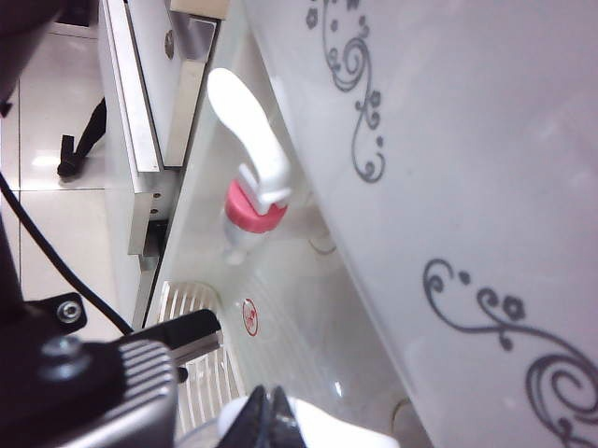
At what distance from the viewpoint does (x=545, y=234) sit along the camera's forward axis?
6.5cm

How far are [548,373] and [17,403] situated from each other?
0.08 metres

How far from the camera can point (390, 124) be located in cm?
9.0

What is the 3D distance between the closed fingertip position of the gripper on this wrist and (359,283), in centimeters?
3.3

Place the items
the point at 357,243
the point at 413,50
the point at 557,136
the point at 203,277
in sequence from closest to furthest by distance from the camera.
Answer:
the point at 557,136 → the point at 413,50 → the point at 357,243 → the point at 203,277

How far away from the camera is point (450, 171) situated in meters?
0.08

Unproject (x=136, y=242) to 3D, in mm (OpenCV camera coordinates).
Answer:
(-163, 19, 415)

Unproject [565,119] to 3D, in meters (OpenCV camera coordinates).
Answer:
(0.037, -0.015, 0.061)

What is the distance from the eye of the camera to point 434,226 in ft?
0.27

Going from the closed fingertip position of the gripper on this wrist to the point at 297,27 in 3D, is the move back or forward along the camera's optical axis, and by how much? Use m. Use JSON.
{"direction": "forward", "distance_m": 0.022}

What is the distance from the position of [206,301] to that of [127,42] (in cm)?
27.5

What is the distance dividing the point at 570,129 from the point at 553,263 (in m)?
0.02

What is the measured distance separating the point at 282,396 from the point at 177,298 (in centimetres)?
22.4

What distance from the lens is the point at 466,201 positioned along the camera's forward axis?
0.08 m

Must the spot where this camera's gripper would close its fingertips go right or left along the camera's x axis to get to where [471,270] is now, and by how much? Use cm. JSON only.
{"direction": "right", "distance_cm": 3.9}

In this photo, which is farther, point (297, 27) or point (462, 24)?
point (297, 27)

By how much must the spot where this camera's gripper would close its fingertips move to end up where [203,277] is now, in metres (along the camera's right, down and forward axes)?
(-0.062, 0.001, 0.200)

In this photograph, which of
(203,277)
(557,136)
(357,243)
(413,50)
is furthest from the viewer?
(203,277)

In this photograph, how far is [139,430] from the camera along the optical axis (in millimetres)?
62

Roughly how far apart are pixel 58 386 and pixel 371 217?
0.221ft

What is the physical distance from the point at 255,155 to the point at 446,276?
0.08 metres

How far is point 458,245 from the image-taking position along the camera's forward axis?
0.08 meters

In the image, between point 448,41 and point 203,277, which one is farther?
point 203,277

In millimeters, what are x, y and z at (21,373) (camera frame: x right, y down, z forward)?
(-43, 23, 65)

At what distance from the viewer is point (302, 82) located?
0.12 meters

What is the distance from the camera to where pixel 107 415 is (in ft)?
0.20

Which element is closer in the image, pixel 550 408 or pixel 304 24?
pixel 550 408
